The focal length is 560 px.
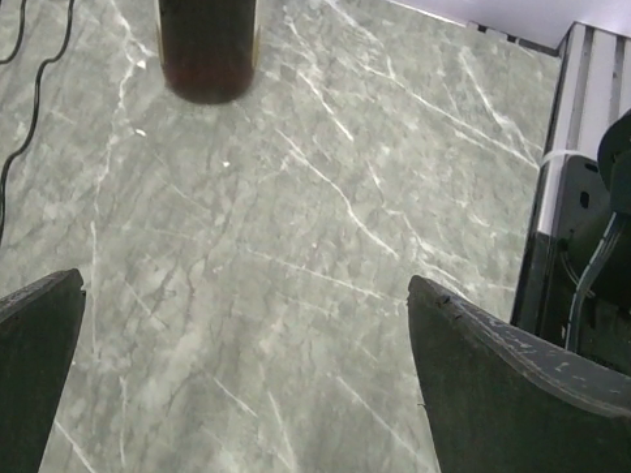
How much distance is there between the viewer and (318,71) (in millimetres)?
466

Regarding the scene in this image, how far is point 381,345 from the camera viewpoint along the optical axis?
1.108ft

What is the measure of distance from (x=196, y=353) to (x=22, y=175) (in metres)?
0.174

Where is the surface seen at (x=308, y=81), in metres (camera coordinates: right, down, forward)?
(-0.007, -0.126, 0.455)

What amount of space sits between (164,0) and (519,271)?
298 millimetres

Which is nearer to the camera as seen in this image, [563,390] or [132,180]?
[563,390]

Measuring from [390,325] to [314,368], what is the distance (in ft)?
0.182

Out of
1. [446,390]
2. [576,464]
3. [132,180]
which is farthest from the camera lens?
[132,180]

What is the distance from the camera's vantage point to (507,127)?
1.519ft

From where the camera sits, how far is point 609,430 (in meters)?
0.067

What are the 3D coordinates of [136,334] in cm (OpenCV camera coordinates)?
(-10.3, 5.6, 31.5)

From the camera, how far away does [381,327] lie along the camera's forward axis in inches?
13.55

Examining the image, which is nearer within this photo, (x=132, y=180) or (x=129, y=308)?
(x=129, y=308)

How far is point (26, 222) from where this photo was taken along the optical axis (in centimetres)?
34.2

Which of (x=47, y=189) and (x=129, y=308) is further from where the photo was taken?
(x=47, y=189)

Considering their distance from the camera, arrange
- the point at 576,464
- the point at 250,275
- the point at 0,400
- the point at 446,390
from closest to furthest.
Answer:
1. the point at 576,464
2. the point at 0,400
3. the point at 446,390
4. the point at 250,275

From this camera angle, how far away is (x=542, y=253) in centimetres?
39.4

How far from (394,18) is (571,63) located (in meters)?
0.164

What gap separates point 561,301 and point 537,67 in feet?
0.804

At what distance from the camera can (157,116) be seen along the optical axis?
0.409m

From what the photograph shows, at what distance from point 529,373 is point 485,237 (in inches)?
12.54

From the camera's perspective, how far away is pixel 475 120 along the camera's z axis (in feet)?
1.513

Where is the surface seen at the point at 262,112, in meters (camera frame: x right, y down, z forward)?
(-0.041, -0.095, 0.428)
